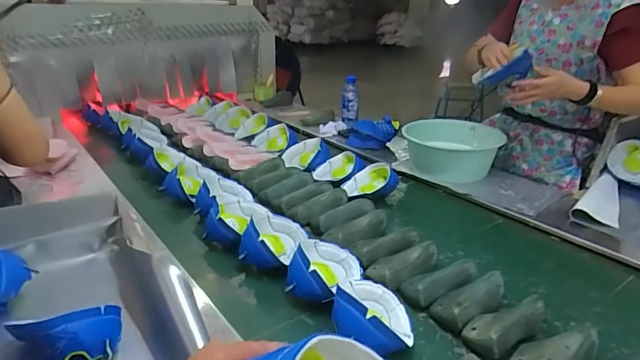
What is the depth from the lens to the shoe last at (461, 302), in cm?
82.1
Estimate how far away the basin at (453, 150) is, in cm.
148.0
